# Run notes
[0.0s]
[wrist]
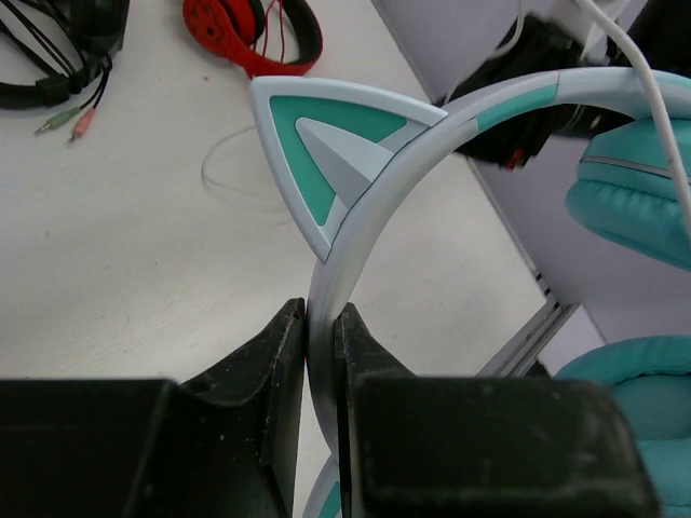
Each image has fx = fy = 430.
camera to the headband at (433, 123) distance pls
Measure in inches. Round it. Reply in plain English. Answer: In this image, the depth of the headband at (433, 123) is roughly 5 in.
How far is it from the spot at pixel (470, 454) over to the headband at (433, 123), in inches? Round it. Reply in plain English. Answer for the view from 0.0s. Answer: The distance of the spot at pixel (470, 454) from the headband at (433, 123) is about 4 in.
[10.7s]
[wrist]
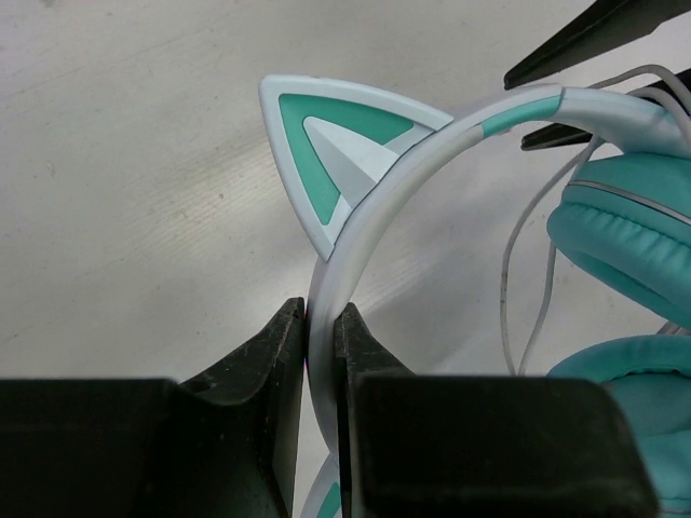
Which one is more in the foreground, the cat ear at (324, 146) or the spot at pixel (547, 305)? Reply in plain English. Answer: For the cat ear at (324, 146) versus the spot at pixel (547, 305), closer to the camera is the cat ear at (324, 146).
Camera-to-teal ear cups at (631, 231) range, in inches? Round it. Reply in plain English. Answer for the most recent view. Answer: The teal ear cups at (631, 231) are at a depth of 5 in.
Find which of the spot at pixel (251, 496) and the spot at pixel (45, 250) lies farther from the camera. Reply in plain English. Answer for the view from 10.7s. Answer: Of the two, the spot at pixel (251, 496) and the spot at pixel (45, 250), the farther is the spot at pixel (45, 250).
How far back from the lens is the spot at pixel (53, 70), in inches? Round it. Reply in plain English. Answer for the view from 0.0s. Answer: The distance from the camera to the spot at pixel (53, 70) comes out to 15 in.
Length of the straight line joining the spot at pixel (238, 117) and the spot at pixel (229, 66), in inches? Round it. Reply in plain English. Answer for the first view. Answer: The vector from the spot at pixel (238, 117) to the spot at pixel (229, 66) has a length of 3 in.
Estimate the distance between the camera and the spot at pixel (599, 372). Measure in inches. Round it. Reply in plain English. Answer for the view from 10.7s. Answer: The distance from the camera to the spot at pixel (599, 372) is 7 in.
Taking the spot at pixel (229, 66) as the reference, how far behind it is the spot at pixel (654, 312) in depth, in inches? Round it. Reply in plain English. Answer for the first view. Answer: The additional distance from the camera to the spot at pixel (654, 312), beyond the spot at pixel (229, 66), is 6 in.
